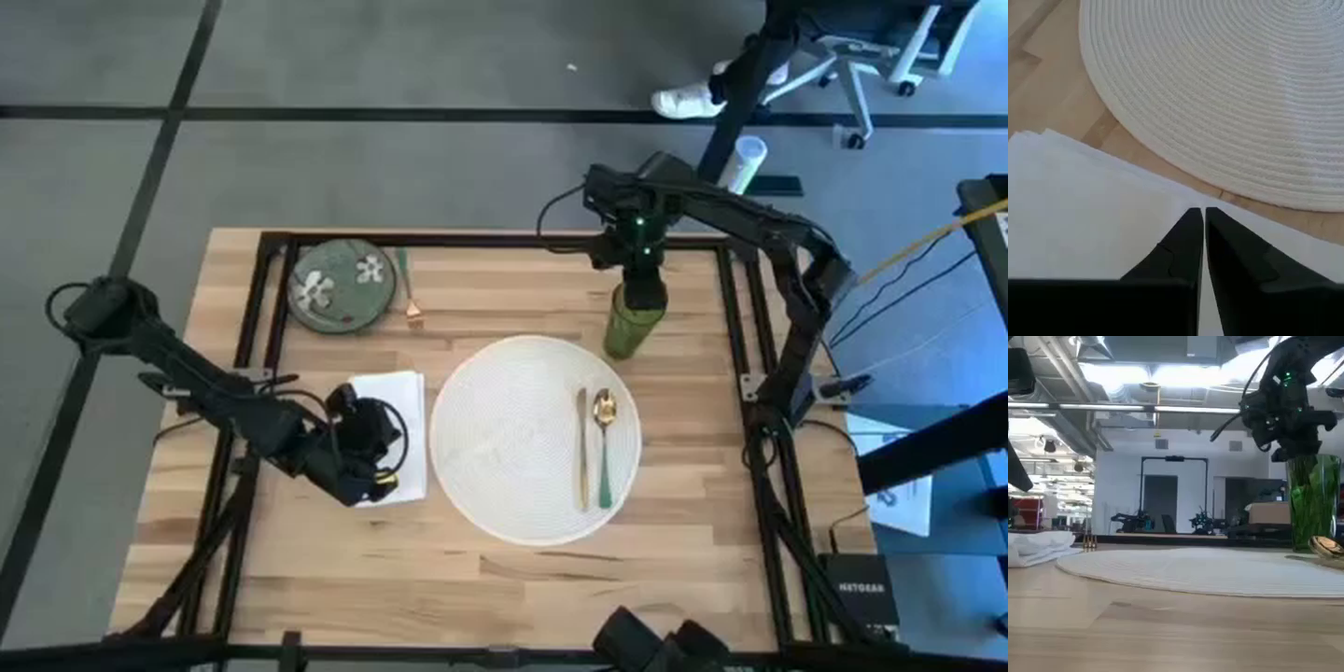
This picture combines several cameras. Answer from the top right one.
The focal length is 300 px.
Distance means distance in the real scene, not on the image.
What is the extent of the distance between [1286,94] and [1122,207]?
0.139 m

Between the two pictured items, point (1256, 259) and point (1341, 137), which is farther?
point (1341, 137)

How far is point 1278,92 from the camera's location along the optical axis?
21.8cm

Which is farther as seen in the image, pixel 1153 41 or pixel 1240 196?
pixel 1153 41

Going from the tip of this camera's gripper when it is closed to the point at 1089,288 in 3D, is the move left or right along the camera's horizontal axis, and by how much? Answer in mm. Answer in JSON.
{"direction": "left", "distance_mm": 17}

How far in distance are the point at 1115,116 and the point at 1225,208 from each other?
0.332 feet

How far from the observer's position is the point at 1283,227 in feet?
0.600

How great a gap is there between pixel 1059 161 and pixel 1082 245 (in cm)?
6.2

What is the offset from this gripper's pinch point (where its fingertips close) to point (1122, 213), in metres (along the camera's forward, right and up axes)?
(0.077, -0.040, -0.008)

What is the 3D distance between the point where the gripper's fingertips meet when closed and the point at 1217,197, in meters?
0.084

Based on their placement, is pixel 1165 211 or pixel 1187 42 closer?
pixel 1165 211

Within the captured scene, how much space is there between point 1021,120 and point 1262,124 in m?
0.175

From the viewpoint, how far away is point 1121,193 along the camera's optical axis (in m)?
0.192

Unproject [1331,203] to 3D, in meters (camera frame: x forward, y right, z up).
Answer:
(0.187, 0.095, -0.022)

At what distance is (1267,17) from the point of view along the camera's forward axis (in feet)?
0.814

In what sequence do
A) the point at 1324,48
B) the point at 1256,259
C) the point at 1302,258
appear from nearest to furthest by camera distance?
the point at 1256,259 → the point at 1302,258 → the point at 1324,48

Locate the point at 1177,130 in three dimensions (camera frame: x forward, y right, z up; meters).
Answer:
(0.210, 0.001, 0.026)

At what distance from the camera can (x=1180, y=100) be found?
0.219 meters

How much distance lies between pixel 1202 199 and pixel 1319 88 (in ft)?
0.387

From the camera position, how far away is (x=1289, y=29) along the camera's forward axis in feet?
0.794

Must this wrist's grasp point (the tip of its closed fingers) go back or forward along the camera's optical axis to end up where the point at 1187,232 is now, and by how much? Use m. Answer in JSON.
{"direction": "back", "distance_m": 0.026}

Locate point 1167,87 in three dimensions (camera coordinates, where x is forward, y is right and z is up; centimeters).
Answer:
(22.4, -0.7, 6.0)

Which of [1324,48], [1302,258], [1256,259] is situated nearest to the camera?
[1256,259]

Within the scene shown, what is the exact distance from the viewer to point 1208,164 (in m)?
0.199

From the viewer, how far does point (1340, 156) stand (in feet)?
0.651

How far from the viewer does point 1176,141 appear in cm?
20.6

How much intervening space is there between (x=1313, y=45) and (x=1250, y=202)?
0.450 feet
